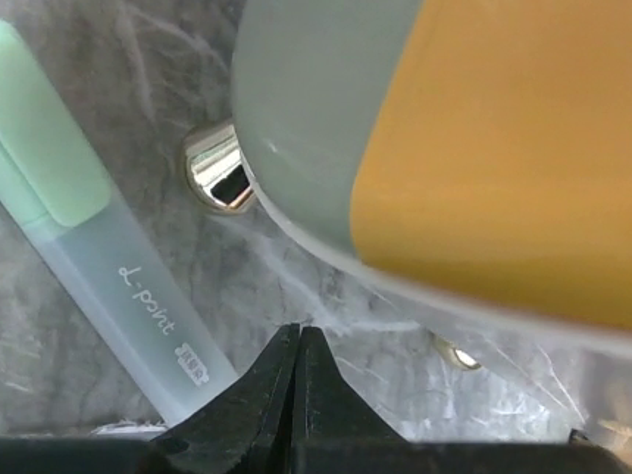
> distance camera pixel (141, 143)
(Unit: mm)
The camera is 156 mm from pixel (141, 143).
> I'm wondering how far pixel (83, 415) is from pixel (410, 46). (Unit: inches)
About 4.8 in apart.
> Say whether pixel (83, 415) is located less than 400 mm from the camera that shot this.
yes
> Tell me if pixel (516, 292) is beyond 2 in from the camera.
yes
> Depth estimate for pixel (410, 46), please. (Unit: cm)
I'd say 7.9 cm.
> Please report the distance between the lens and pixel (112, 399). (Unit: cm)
15.0 cm or so.
